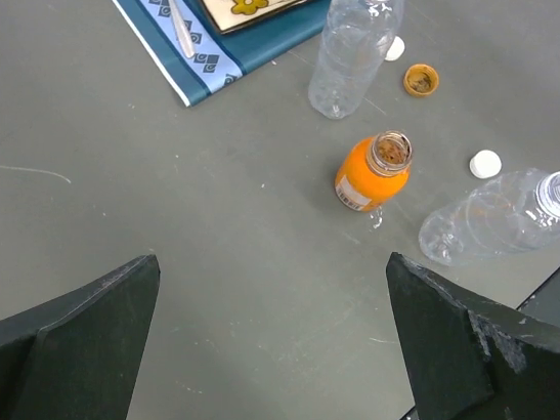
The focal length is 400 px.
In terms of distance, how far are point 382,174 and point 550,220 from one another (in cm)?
13.6

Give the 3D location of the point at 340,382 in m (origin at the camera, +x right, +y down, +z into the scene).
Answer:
(0.063, 0.181, 0.419)

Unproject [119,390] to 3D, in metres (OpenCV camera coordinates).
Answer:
(-0.046, 0.051, 0.111)

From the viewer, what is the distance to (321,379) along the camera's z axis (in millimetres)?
419

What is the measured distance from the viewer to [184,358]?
41.7cm

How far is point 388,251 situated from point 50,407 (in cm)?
41.1

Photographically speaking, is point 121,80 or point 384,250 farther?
point 121,80

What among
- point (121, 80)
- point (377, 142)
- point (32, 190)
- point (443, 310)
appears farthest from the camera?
point (121, 80)

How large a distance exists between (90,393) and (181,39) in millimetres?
484

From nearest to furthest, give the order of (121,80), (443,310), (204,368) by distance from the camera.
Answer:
1. (443,310)
2. (204,368)
3. (121,80)

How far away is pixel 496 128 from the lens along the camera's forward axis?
0.495 meters

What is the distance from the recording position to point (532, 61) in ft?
1.704

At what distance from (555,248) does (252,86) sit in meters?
0.402

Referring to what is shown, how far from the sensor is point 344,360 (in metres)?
0.425

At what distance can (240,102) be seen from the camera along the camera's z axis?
0.486m

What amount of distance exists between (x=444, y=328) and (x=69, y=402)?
0.090 metres

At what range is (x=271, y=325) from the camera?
0.429 meters

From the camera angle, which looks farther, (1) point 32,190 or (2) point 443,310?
(1) point 32,190

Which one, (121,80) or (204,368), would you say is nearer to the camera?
(204,368)

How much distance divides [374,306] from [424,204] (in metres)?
0.133

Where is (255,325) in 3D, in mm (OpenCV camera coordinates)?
(-27, 124, 428)

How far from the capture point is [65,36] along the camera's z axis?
1.629 feet

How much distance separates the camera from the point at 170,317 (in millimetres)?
426
